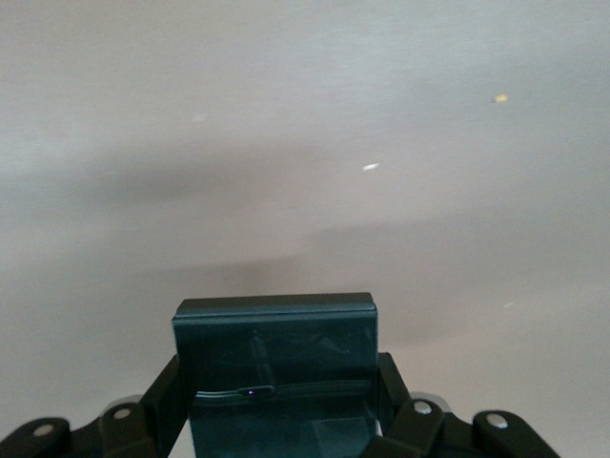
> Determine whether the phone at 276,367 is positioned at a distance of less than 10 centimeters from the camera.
No.
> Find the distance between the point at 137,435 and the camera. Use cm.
The depth is 9.7 centimeters.
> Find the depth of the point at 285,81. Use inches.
About 7.7 inches from the camera.
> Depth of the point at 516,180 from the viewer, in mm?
The camera is 224 millimeters from the point at 516,180.
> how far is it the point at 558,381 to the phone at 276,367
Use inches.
Somewhere around 9.9 inches.
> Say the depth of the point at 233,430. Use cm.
13.6 centimeters or so.
